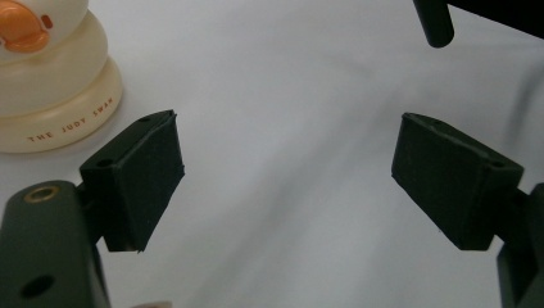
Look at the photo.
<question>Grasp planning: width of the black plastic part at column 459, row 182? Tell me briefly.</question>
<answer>About 4.0 cm, judging by the image.</answer>
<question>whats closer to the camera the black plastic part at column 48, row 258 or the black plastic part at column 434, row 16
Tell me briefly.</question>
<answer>The black plastic part at column 48, row 258.</answer>
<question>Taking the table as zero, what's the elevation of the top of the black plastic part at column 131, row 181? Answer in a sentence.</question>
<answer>It reaches 10.2 cm.</answer>
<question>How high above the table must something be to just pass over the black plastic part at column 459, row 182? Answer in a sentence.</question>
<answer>It reaches 11.1 cm.</answer>
